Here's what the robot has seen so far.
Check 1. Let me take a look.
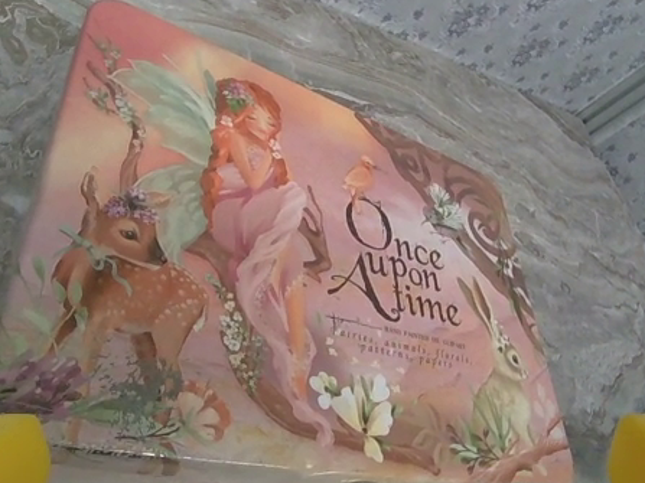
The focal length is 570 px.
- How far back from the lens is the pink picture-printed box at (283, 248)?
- 22 centimeters
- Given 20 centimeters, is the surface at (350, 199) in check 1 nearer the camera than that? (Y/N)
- N
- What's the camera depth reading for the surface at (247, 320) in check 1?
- 19 centimeters
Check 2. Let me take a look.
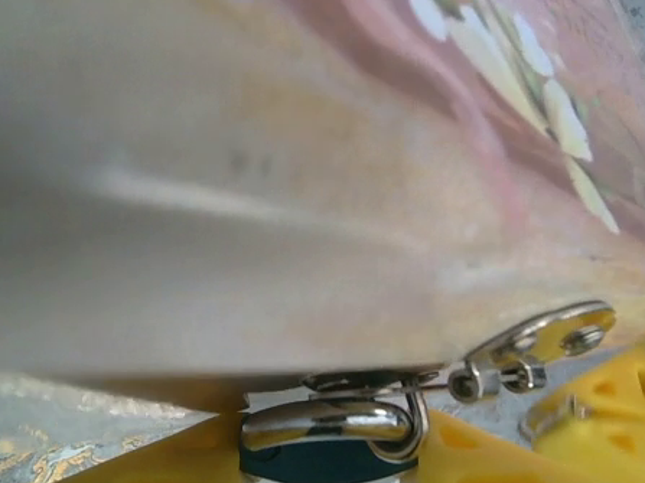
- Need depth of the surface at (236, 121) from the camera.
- 4 centimeters
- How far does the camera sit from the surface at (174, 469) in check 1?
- 16 centimeters
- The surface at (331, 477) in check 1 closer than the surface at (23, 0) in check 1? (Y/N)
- Y
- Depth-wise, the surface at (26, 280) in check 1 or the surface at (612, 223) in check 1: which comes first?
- the surface at (26, 280) in check 1
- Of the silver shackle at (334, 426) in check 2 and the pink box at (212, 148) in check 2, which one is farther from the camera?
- the silver shackle
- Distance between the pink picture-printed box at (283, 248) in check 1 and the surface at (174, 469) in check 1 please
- 9 centimeters
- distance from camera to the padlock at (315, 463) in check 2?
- 8 centimeters
